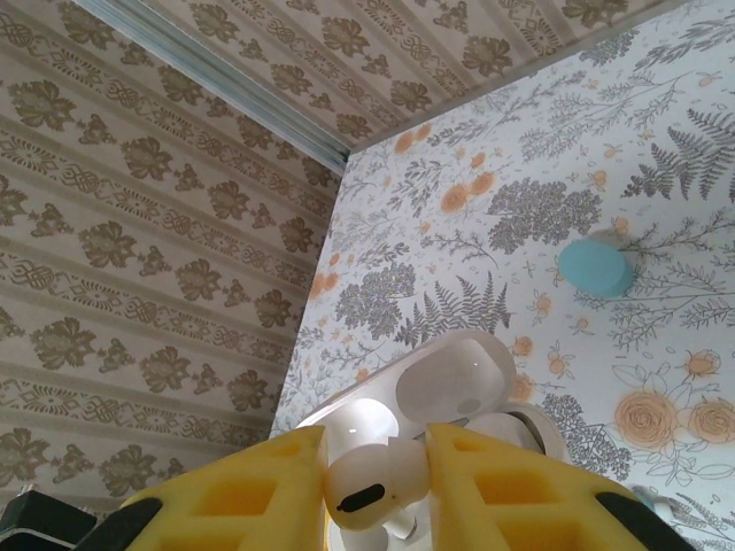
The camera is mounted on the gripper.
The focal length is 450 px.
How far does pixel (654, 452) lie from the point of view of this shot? approx. 31.1 centimetres
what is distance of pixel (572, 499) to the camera approx. 6.1 centimetres
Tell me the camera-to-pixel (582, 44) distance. approx. 51.4 centimetres
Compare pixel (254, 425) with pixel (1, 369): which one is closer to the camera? pixel (1, 369)
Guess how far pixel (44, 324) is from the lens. approx. 56.6 centimetres
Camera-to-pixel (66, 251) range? approx. 58.6 centimetres
